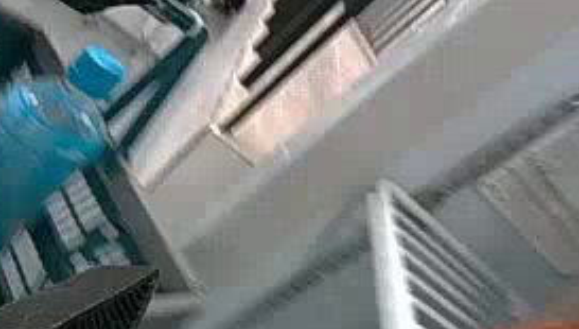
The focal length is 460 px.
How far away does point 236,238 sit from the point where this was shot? 36.3 centimeters
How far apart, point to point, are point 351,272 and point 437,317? 13.0 centimeters
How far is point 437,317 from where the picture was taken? 24.9 centimeters
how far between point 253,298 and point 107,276 25.7 centimeters
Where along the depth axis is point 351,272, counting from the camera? 37.5 centimeters
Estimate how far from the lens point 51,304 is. 13.3 centimeters
